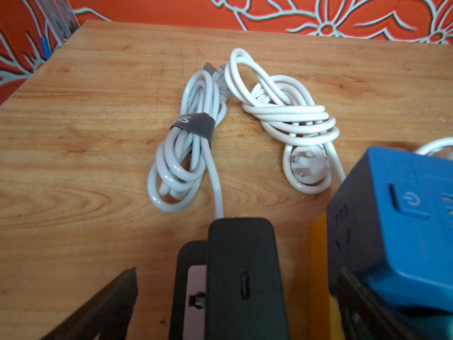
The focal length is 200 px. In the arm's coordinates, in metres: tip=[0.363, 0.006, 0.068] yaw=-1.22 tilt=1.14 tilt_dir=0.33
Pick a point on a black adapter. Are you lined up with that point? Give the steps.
Black adapter: at (239, 264)
Going straight down, the gripper lands at: (233, 278)
Offset right in the image ≈ 0.001 m
Offset up in the image ≈ -0.001 m
Image right, in the arm's axes = (cos(yaw), sin(yaw)) = (cos(-1.22), sin(-1.22)) = (0.344, -0.939)
Image up, in the arm's axes = (-sin(yaw), cos(yaw)) = (0.939, 0.344)
Move = offset right × image right + offset up × image up = 0.001 × (0.344, -0.939) + (-0.001) × (0.939, 0.344) = (-0.001, -0.001) m
Target = tip + move = (0.363, 0.006) + (-0.001, -0.001) = (0.362, 0.005) m
Length of the move = √((-0.001)² + (-0.001)²) = 0.001 m
Lined up (within 0.02 m)? 0.001 < 0.02, so yes
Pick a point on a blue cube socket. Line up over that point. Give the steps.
Blue cube socket: at (421, 227)
Going straight down, the gripper lands at: (233, 278)
Offset right in the image ≈ 0.071 m
Offset up in the image ≈ 0.010 m
Image right, in the arm's axes = (cos(yaw), sin(yaw)) = (cos(-1.22), sin(-1.22)) = (0.344, -0.939)
Image up, in the arm's axes = (-sin(yaw), cos(yaw)) = (0.939, 0.344)
Move = offset right × image right + offset up × image up = 0.071 × (0.344, -0.939) + 0.010 × (0.939, 0.344) = (0.034, -0.063) m
Target = tip + move = (0.363, 0.006) + (0.034, -0.063) = (0.397, -0.057) m
Length of the move = √(0.034² + (-0.063)²) = 0.072 m
Lined up already (within 0.02 m)? 0.072 ≥ 0.02, so no
